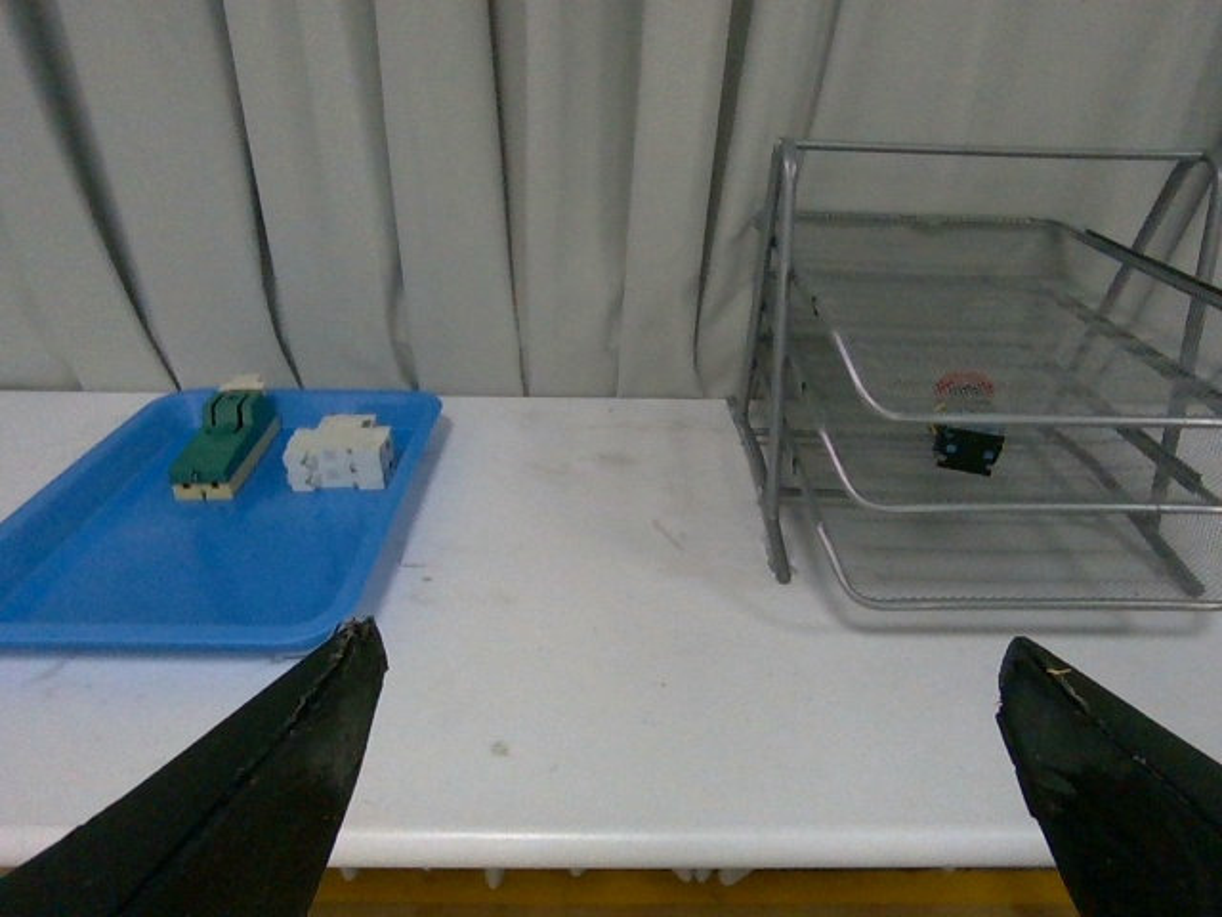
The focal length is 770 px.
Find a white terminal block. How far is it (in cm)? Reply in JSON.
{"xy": [346, 449], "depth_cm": 60.9}
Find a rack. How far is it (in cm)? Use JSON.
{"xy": [1028, 453], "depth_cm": 65.8}
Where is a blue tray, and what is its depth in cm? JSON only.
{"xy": [111, 564], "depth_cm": 54.2}
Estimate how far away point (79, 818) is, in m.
0.369
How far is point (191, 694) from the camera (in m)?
0.435
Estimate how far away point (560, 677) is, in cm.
44.8
